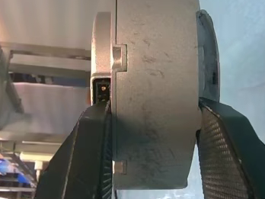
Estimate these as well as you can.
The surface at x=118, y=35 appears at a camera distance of 9.1 centimetres.
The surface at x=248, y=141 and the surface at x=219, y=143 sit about 0.7 centimetres from each other.
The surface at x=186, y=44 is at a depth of 9.0 centimetres.
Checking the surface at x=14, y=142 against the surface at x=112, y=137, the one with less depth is the surface at x=112, y=137.
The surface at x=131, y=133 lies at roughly 9.1 centimetres from the camera.
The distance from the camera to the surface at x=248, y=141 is 7.3 centimetres.
